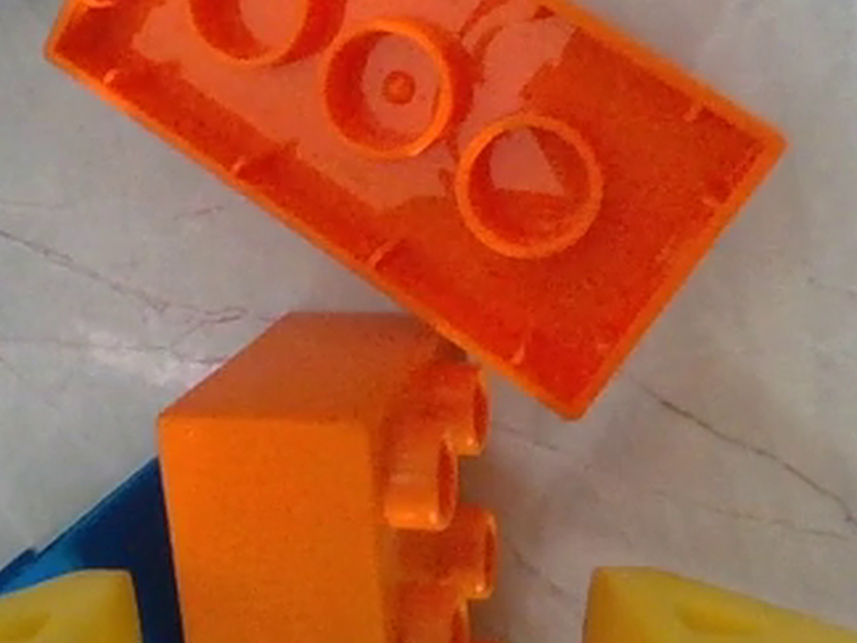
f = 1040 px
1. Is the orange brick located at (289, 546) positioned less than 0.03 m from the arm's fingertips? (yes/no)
yes
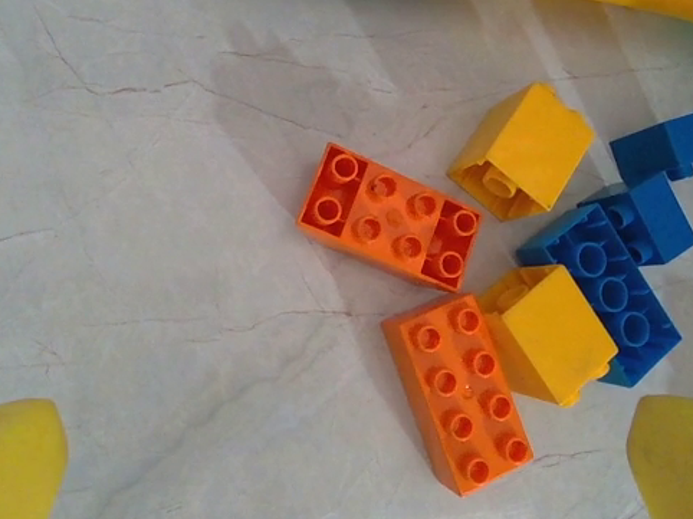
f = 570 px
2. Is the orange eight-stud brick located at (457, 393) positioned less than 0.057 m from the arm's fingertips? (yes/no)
no
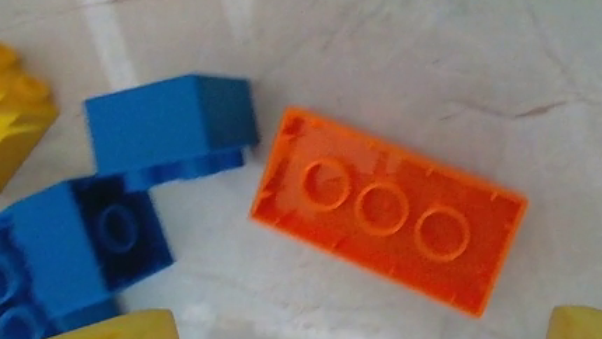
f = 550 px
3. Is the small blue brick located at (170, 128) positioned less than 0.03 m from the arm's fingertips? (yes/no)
no
